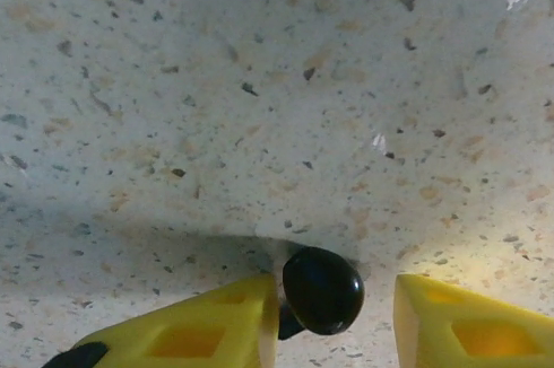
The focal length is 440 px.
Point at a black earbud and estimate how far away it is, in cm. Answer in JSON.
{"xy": [323, 290], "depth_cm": 8.2}
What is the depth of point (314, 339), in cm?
11.2
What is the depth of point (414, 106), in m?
0.07
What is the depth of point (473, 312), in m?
0.07
